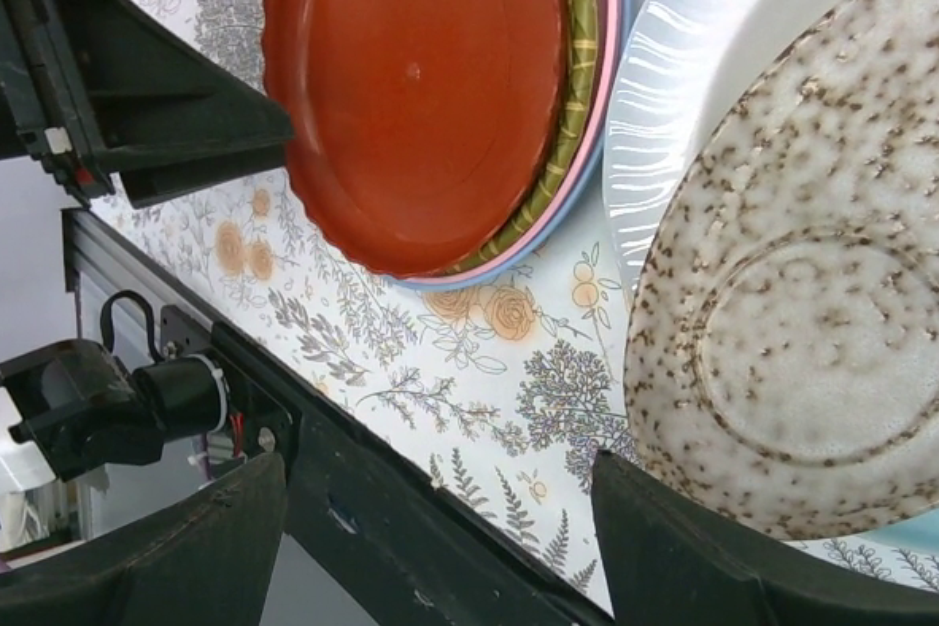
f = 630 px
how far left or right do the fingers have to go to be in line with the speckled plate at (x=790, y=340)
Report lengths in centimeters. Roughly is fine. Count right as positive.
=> 10
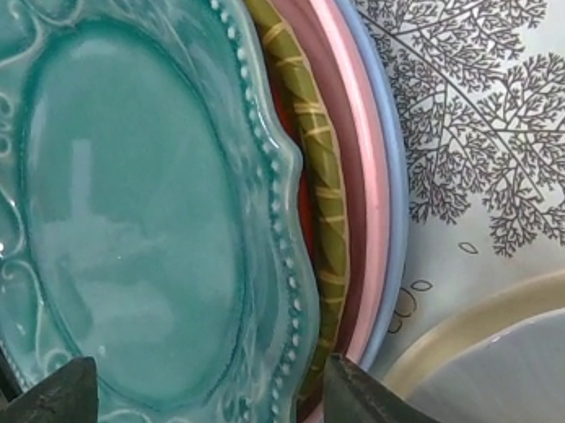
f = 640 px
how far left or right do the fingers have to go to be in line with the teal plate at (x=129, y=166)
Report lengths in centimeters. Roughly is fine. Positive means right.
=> -3
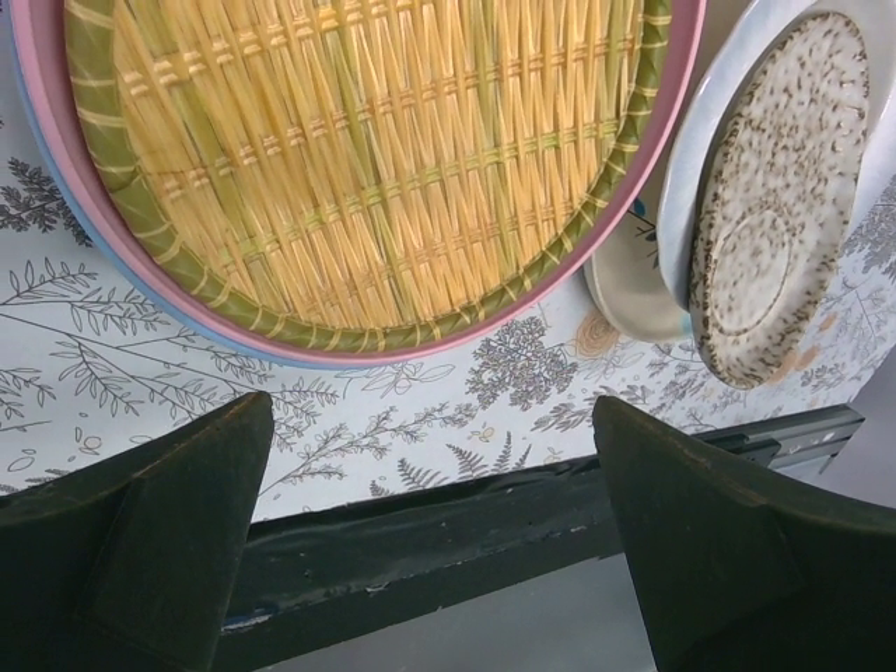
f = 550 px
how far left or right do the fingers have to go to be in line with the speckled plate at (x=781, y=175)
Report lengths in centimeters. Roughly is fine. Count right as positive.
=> 17
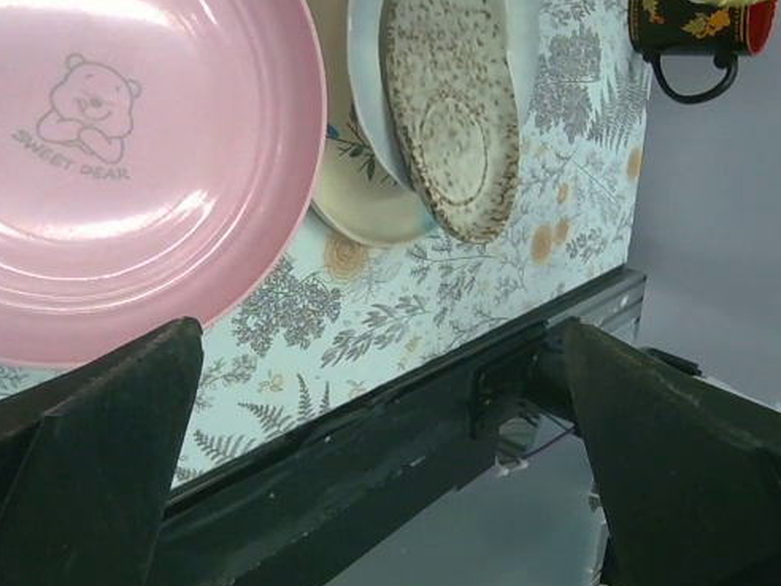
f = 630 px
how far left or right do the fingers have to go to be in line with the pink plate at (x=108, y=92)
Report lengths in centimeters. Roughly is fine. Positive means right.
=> -11
